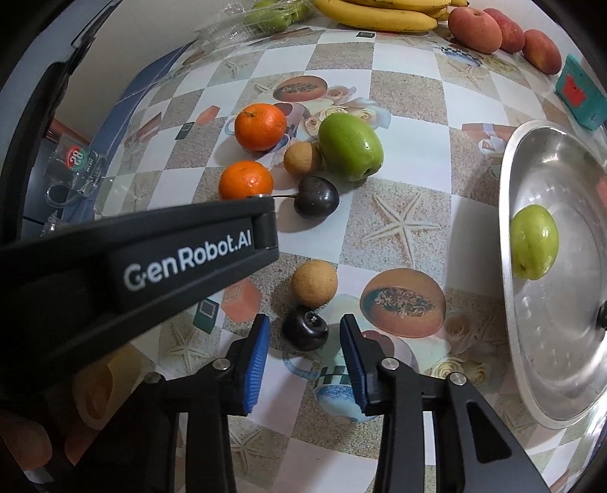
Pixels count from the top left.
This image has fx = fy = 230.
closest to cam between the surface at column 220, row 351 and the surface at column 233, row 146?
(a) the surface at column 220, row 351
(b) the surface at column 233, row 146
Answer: a
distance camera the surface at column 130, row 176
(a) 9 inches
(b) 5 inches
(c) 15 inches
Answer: a
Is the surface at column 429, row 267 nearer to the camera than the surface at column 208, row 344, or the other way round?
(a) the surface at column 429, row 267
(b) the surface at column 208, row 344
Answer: a
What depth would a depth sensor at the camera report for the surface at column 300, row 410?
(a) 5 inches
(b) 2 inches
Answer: a
